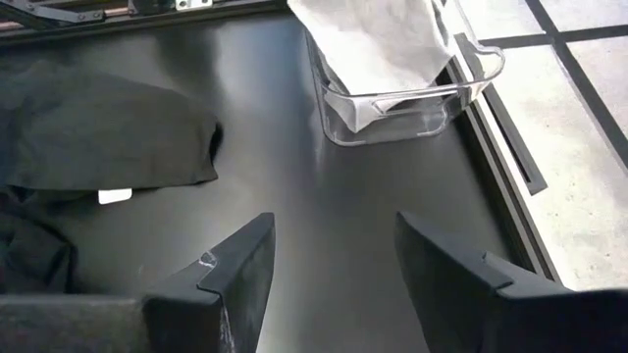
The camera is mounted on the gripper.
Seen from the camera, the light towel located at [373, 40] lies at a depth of 34.4 centimetres.
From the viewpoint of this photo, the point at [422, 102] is 29.4 centimetres away.
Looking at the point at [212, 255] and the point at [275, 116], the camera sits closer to the point at [212, 255].
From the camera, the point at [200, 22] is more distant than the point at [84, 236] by 12.7 centimetres.
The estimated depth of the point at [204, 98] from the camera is 39.8 centimetres.
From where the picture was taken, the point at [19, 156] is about 30.5 centimetres away.
